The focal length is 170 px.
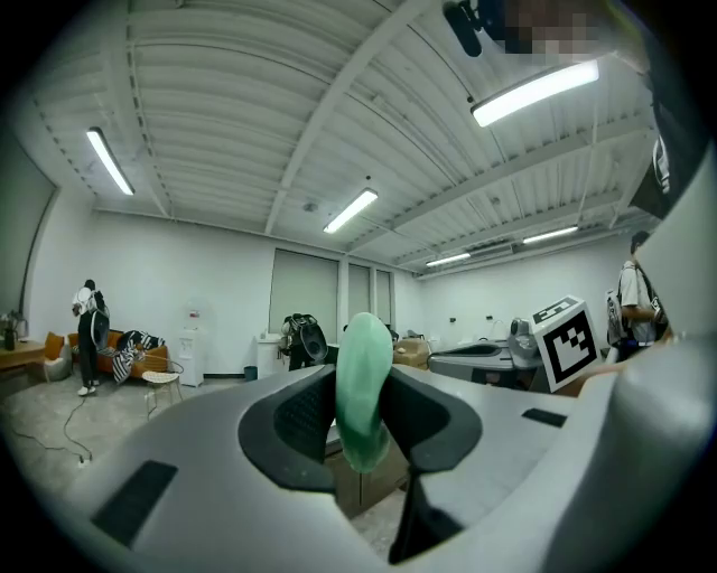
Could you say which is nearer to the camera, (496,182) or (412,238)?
(496,182)

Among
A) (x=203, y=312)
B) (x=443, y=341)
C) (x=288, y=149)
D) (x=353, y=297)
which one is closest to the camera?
(x=288, y=149)

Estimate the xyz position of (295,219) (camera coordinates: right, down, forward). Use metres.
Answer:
(-1.095, -1.149, 2.800)

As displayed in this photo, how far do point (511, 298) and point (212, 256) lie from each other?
6.682 meters

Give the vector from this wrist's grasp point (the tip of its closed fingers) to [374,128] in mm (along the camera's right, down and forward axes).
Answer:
(157, -1498, 1113)

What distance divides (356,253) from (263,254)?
6.865 ft

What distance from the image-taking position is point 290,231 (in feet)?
10.337

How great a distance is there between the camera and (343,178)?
6.213 ft

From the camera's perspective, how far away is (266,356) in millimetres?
2342

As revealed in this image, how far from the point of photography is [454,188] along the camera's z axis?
6.221 feet

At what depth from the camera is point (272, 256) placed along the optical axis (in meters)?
3.081

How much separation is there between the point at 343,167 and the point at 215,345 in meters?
3.253

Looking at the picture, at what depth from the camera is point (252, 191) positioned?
6.534 ft

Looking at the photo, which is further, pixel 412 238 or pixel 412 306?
pixel 412 306

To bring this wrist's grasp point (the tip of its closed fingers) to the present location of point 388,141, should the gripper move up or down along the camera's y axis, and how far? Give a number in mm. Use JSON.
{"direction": "up", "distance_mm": 1470}

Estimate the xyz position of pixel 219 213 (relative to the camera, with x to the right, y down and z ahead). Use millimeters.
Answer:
(-2406, -1247, 2341)

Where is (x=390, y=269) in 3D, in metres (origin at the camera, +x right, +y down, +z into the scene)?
(1.000, -0.454, 4.957)

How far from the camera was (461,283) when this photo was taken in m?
4.619

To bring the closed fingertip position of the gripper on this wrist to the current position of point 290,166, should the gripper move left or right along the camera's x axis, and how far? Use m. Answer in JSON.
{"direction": "left", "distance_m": 0.697}

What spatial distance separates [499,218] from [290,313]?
4.400m

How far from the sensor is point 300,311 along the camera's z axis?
3363mm

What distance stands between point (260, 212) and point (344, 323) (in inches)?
110.82

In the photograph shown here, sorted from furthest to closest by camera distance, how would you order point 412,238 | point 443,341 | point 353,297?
point 443,341
point 353,297
point 412,238

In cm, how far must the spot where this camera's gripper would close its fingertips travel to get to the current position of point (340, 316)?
374.7

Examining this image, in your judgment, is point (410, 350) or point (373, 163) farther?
point (410, 350)

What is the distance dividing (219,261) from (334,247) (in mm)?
2300

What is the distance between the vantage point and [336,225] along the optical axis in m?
2.418
